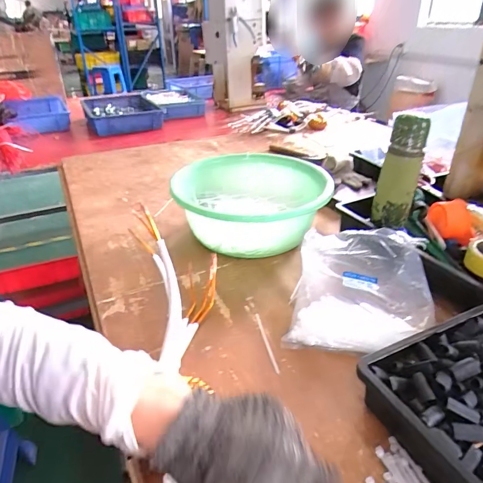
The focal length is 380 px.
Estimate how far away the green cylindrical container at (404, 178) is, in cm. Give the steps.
Opposite edges: (414, 115), (386, 227)
Actual size ~ 21.0 cm
Apparent size = sqrt((414 - 386)**2 + (227 - 115)**2) = 115 px
Depth = focal length * actual size / apparent size = 380 * 21.0 / 115 = 69.4 cm
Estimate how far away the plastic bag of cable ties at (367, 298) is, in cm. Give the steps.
Opposite edges: (290, 299), (433, 299)
Actual size ~ 22.1 cm
Apparent size = 433 - 290 = 143 px
Depth = focal length * actual size / apparent size = 380 * 22.1 / 143 = 58.7 cm
